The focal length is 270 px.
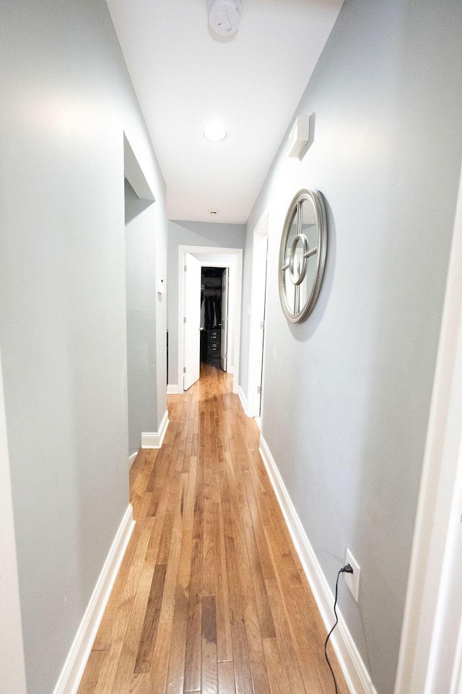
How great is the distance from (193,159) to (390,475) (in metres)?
2.58

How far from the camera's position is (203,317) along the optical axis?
6.79 metres

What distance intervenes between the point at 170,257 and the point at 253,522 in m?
3.31

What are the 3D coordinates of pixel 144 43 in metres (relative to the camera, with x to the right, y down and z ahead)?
(-0.41, -1.44, 1.29)

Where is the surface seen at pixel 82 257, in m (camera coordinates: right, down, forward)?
(-0.52, -0.31, 0.96)

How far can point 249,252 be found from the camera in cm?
345

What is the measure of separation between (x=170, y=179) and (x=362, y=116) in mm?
2207

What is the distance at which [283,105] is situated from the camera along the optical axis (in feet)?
5.42

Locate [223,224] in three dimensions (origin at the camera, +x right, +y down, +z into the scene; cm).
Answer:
(-11, -174, 388)

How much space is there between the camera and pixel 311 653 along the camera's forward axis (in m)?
1.01

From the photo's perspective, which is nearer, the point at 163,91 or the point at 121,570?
the point at 121,570

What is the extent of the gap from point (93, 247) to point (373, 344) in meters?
1.06

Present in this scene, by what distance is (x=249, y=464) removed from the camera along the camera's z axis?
2.28 metres

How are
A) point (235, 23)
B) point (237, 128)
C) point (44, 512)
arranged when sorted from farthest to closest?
point (237, 128) > point (235, 23) > point (44, 512)

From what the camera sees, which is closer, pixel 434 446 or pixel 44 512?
pixel 434 446

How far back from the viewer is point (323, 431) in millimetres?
1195

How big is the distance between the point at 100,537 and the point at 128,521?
414mm

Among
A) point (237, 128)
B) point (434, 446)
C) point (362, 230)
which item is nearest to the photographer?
point (434, 446)

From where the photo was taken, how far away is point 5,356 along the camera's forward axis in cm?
59

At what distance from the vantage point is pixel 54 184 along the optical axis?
0.76 m

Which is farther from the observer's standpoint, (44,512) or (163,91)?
(163,91)

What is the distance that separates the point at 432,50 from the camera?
64 centimetres

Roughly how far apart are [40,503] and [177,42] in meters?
1.94
